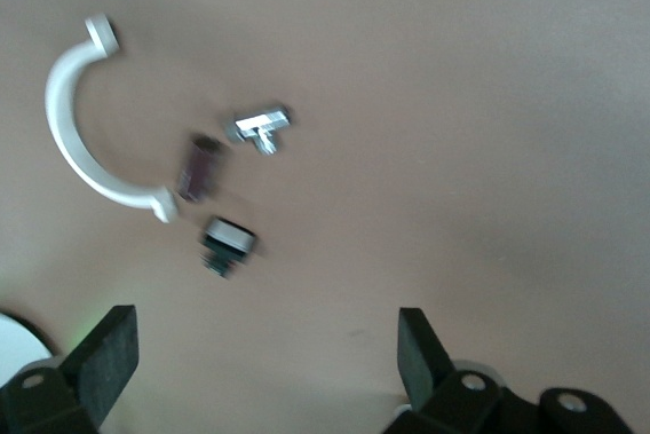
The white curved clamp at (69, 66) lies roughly 34.9 centimetres from the fingertips.
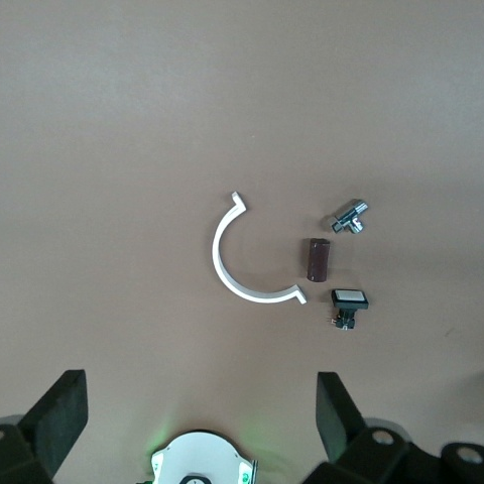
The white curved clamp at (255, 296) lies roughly 44.5 centimetres from the fingertips.
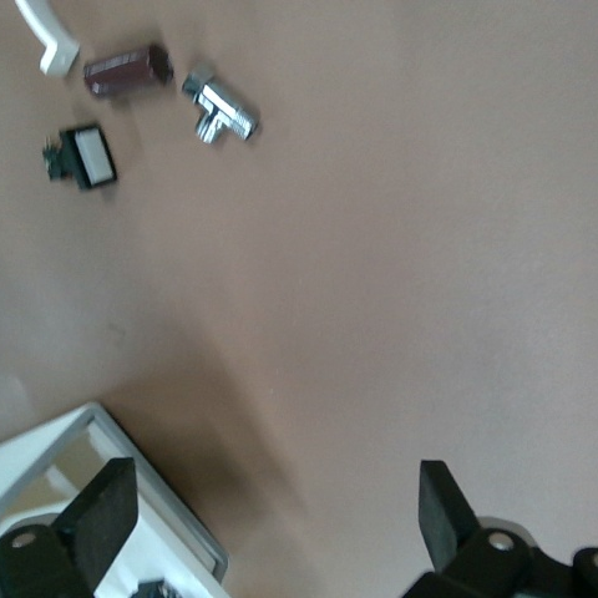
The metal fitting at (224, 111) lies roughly 27.8 centimetres from the fingertips.
